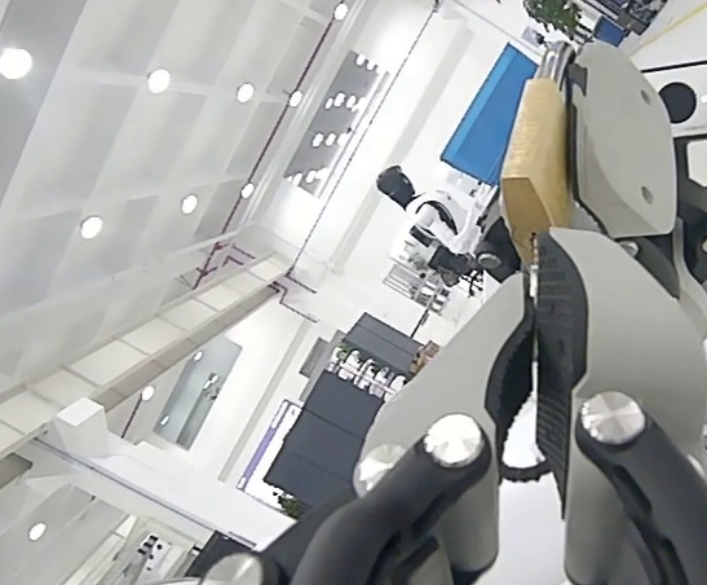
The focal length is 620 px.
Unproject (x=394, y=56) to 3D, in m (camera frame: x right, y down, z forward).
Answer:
(0.522, -2.904, 7.412)

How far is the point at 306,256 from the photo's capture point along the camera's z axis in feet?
26.218

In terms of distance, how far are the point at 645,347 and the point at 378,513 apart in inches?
2.16

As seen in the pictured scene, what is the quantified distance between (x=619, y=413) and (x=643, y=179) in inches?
5.09

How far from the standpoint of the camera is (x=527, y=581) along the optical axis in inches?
17.50

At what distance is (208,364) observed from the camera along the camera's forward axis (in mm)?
7917

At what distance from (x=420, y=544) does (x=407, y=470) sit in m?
0.011

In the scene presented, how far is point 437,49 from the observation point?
7.263 m

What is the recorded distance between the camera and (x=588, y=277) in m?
0.115

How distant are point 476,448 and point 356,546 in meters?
0.024

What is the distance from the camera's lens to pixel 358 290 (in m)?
7.701

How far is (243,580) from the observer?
0.303ft

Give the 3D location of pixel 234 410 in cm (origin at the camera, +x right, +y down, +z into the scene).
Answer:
(-135.4, 138.0, 786.3)

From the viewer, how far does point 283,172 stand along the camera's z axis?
792.4 centimetres
